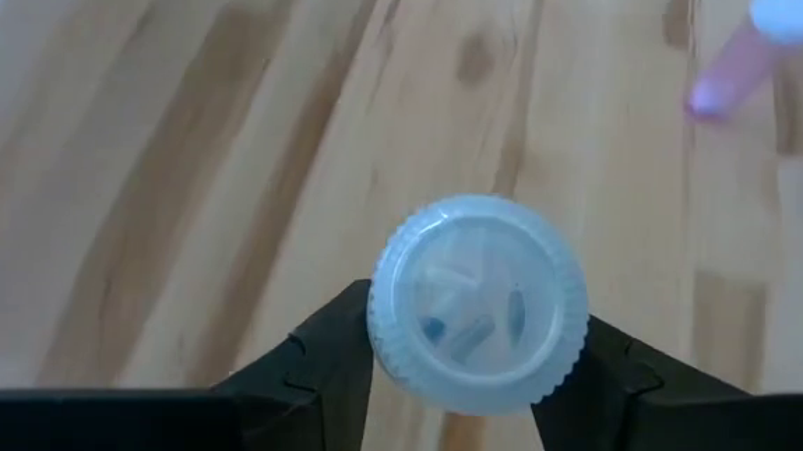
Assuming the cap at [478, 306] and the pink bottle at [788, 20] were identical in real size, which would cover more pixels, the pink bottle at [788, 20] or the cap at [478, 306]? the cap
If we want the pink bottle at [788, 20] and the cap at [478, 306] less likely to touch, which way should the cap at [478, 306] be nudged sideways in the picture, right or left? left
